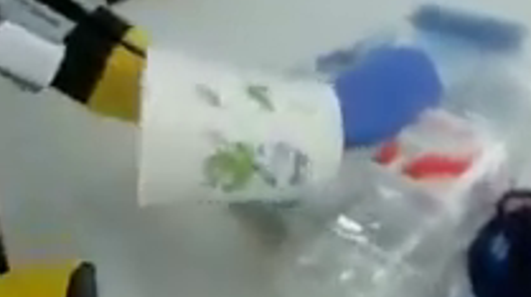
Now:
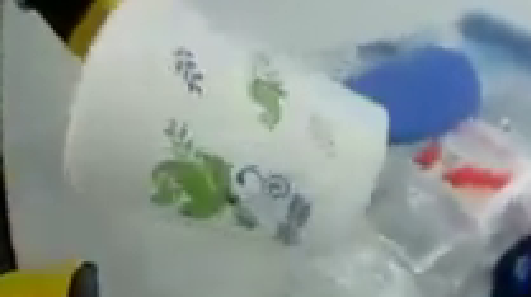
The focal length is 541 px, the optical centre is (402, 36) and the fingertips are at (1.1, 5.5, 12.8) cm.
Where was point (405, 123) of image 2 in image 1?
[365, 125]
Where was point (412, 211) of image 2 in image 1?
[382, 209]
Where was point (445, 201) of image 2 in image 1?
[412, 194]
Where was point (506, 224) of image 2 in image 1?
[475, 205]
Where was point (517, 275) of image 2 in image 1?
[495, 255]
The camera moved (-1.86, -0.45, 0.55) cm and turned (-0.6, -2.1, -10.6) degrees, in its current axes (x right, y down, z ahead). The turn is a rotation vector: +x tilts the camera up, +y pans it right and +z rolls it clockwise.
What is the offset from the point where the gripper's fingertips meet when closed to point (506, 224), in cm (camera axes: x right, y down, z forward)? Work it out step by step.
In image 1: (475, 205)
Lens distortion: too large to triangulate
Depth: about 21.8 cm
Right of the camera: about 4.4 cm
Down from the camera: about 8.1 cm
From the fingertips = (right, down, depth) - fingertips = (4.4, 8.1, 21.8) - (1.1, 5.5, 12.8) = (3.3, 2.6, 9.0) cm
If I closed now, would that point be between the fingertips? no
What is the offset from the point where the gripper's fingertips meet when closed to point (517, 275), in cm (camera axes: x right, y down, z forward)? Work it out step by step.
In image 1: (495, 255)
Lens distortion: too large to triangulate
Depth: about 19.5 cm
Right of the camera: about 4.5 cm
Down from the camera: about 9.5 cm
From the fingertips = (right, down, depth) - fingertips = (4.5, 9.5, 19.5) - (1.1, 5.5, 12.8) = (3.4, 4.0, 6.7) cm
If I closed now, would that point be between the fingertips? no
